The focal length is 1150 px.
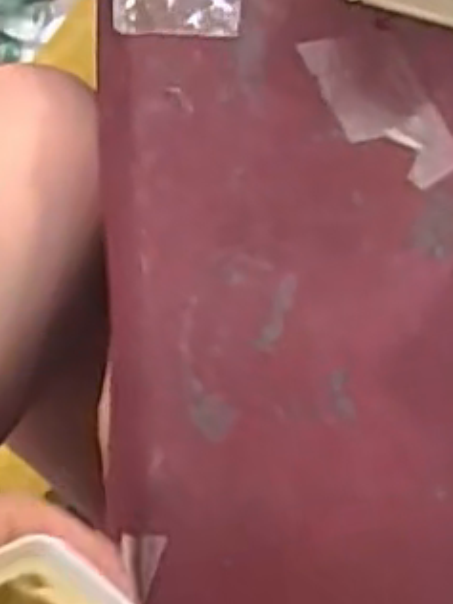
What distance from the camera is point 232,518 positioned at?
333 millimetres

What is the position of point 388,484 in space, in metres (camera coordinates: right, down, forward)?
(0.047, 0.053, 0.338)

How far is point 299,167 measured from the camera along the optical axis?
15.33 inches

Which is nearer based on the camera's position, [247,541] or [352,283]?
[247,541]

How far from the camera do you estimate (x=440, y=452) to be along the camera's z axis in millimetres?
343

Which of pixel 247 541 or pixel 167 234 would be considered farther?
pixel 167 234

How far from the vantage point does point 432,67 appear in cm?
41.5

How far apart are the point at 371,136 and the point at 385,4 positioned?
5.8 centimetres

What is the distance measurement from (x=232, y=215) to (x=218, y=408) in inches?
2.73

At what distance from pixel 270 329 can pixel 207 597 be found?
0.284 ft

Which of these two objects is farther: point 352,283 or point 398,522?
point 352,283

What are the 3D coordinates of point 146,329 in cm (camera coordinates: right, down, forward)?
(-2.5, 0.9, 36.2)

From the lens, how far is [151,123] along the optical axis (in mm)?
400

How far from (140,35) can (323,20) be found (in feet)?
0.216

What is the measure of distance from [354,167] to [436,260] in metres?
0.044

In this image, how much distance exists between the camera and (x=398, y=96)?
408 millimetres

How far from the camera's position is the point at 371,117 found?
1.319 ft

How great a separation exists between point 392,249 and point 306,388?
0.190 feet

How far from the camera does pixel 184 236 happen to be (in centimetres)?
37.7

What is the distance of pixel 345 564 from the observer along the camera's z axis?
32.6cm

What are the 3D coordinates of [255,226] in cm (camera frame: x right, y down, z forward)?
(0.9, -2.4, 38.0)
